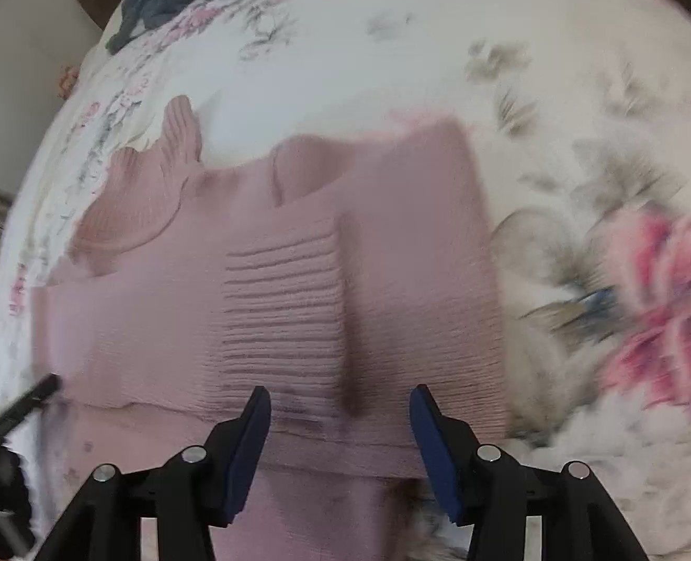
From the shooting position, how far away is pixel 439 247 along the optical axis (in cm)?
12.4

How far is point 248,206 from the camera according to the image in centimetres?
18.5

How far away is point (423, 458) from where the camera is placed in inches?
3.45

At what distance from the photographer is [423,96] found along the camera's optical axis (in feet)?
0.537

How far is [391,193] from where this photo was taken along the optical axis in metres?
0.136

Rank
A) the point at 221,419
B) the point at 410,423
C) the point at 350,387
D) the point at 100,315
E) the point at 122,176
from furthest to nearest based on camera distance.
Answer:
the point at 122,176 → the point at 100,315 → the point at 221,419 → the point at 350,387 → the point at 410,423

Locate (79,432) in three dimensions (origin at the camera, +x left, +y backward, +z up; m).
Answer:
(0.253, -0.199, -0.137)

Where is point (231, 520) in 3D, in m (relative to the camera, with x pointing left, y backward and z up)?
(0.027, -0.058, -0.057)

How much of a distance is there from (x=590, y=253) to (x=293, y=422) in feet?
0.500

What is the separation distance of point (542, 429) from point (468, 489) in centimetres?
6.1

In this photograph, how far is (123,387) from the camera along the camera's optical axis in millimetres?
187

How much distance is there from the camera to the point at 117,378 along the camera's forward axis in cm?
19.2

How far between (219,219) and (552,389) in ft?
0.673

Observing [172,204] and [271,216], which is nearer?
[271,216]

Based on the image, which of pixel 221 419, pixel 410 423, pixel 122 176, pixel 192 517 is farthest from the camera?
pixel 122 176

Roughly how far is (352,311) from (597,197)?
12.9cm

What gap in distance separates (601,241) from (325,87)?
0.197 m

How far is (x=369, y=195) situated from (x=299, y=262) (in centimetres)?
4.6

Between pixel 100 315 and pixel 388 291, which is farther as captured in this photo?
pixel 100 315

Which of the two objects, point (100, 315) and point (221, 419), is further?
point (100, 315)

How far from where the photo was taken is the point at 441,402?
0.366 ft

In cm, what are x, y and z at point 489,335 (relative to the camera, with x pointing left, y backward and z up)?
(-5.5, -11.3, -2.0)

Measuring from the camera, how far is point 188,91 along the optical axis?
309mm
